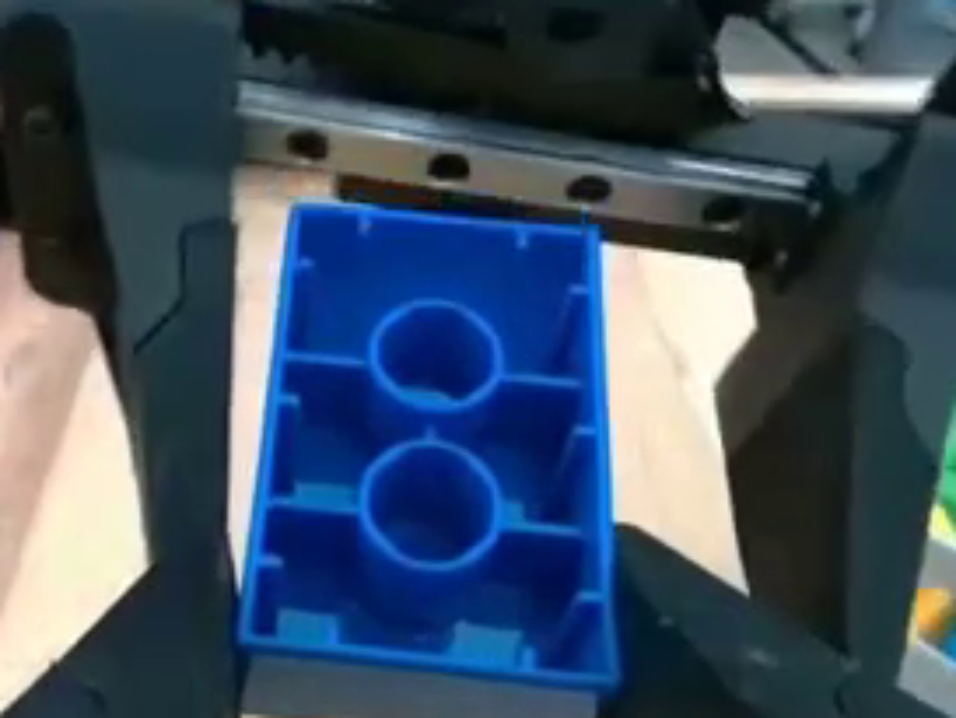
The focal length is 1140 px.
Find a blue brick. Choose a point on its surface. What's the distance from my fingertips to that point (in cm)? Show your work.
Where the fingertips would meet: pixel (422, 581), depth ≈ 10.9 cm
Blue brick: pixel (492, 551), depth ≈ 9.2 cm
Forward = object depth − fingertip depth = 9.2 − 10.9 = -1.7 cm
Right of the fingertips ≈ 0.4 cm
Down from the fingertips ≈ -0.5 cm
Distance = √(forward² + right² + down²) = √((-1.7)² + 0.4² + (-0.5)²) = 1.8 cm
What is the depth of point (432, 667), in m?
0.087
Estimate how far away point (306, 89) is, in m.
0.154
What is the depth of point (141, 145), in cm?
12.8
